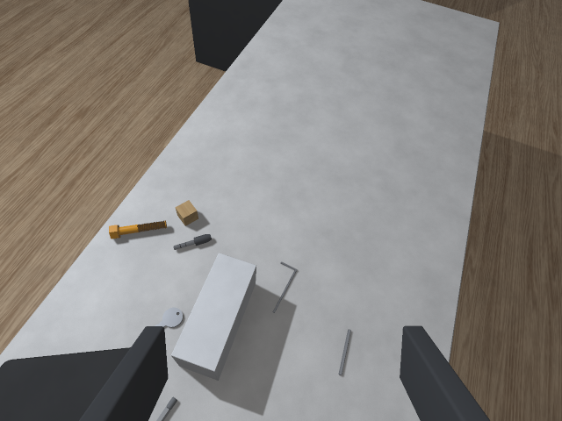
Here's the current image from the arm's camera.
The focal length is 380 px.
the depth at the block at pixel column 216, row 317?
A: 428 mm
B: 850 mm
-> A
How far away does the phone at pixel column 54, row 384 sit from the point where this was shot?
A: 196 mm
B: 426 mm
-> B
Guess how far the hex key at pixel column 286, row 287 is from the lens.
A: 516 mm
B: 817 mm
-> A
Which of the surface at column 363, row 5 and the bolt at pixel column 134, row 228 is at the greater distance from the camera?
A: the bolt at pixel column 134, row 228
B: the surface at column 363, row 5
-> B
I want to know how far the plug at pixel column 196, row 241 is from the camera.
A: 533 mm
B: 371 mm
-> A
